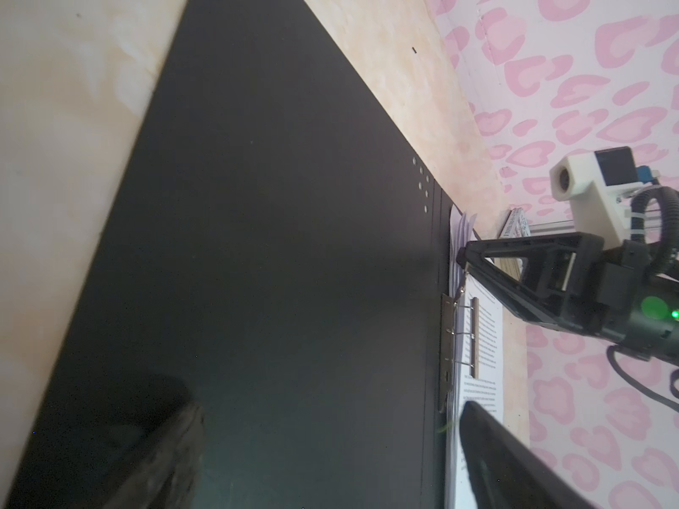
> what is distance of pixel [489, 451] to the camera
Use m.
0.078 m
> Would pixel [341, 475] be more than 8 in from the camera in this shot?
Nope
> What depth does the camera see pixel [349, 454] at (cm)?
15.9 cm
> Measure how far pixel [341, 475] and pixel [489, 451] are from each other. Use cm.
10.5 cm
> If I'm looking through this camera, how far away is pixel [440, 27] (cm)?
37.0 cm
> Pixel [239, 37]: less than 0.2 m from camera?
Yep
